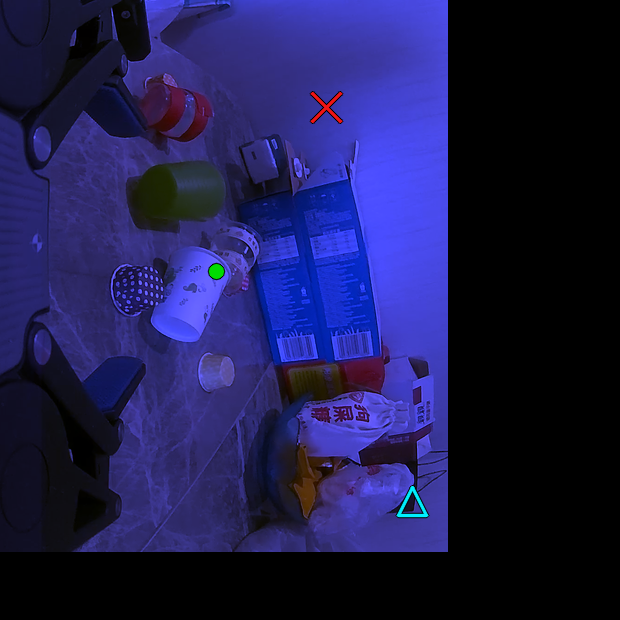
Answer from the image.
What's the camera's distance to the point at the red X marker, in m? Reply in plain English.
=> 0.715 meters or so.
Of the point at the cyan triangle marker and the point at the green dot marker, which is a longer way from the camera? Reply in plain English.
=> It's the point at the cyan triangle marker.
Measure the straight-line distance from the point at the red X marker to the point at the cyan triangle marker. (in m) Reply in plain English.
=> That's roughly 1.032 meters.
